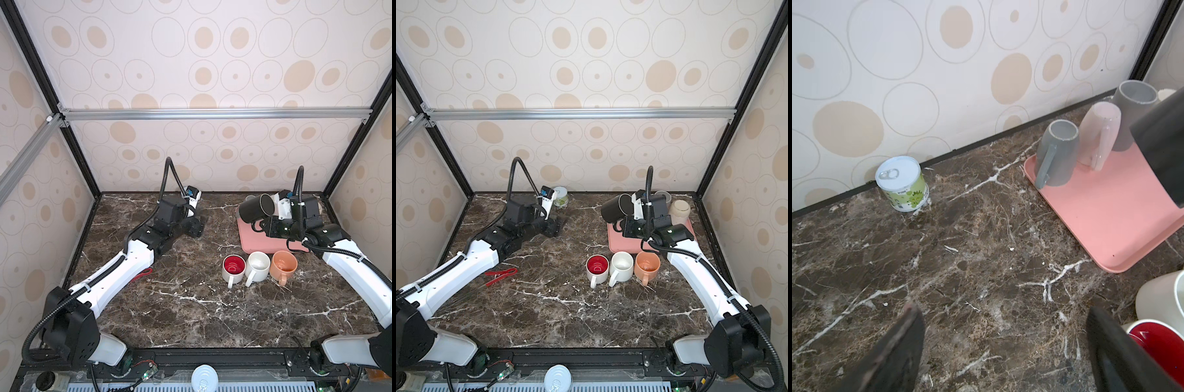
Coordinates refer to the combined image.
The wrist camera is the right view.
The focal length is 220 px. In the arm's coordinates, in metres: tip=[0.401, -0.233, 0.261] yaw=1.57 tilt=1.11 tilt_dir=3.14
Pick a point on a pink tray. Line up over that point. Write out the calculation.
Pink tray: at (1112, 217)
Spot straight below the gripper: (1004, 357)
Offset right in the image ~ 0.203 m
Offset up in the image ~ 0.199 m
Image right, in the arm's axes = (cos(yaw), sin(yaw)) = (cos(1.57), sin(1.57)) = (0.001, 1.000)
Image up, in the arm's axes = (-sin(yaw), cos(yaw)) = (-1.000, 0.001)
Move = offset right * image right + offset up * image up = 0.203 * (0.001, 1.000) + 0.199 * (-1.000, 0.001) = (-0.199, 0.203) m
New position = tip + move = (0.401, -0.233) + (-0.199, 0.203) = (0.202, -0.030) m
Distance to move = sqrt((-0.199)**2 + 0.203**2) = 0.284 m
Lined up to begin with (within 0.02 m)? 0.284 >= 0.02, so no
